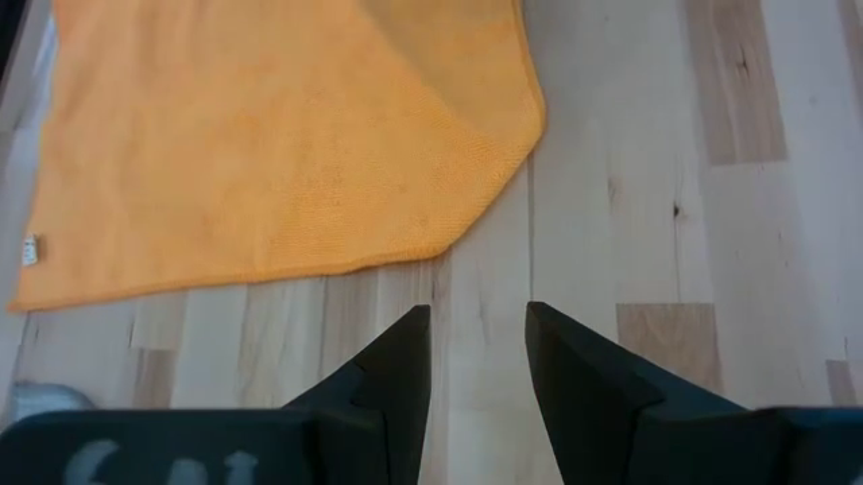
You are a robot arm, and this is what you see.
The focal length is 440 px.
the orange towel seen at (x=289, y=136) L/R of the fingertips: Left
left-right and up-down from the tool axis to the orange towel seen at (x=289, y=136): Left by 111 mm, up by 25 mm
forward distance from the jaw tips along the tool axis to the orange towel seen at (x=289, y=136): 207 mm
